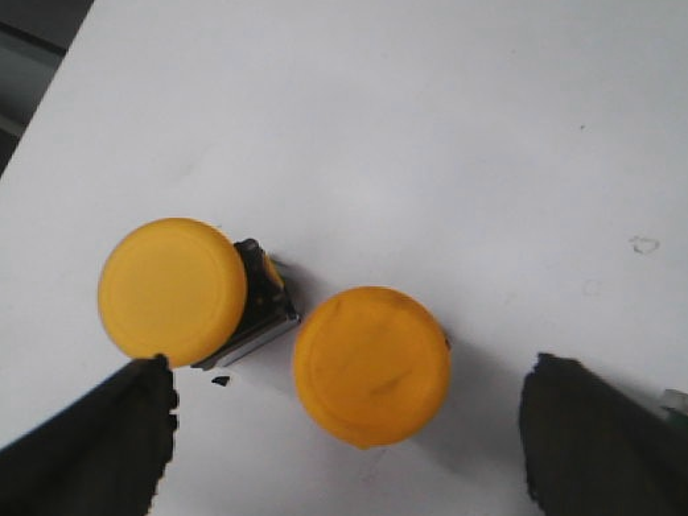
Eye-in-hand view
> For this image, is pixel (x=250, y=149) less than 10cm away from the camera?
Nope.
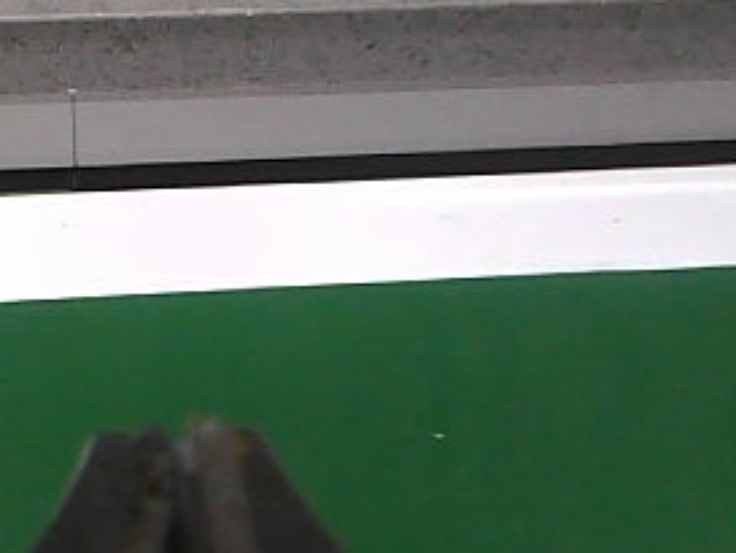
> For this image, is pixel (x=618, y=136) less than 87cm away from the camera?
Yep.
